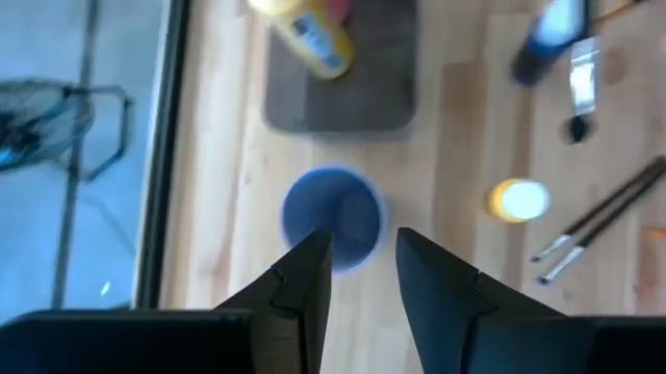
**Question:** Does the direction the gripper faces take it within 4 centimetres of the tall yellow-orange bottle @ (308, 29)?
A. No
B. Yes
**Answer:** A. No

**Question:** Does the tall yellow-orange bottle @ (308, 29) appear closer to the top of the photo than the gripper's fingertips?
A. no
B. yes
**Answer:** B. yes

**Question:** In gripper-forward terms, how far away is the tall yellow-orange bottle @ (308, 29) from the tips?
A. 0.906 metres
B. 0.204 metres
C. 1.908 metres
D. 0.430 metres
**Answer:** B. 0.204 metres

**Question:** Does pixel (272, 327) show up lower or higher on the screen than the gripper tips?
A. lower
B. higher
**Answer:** A. lower

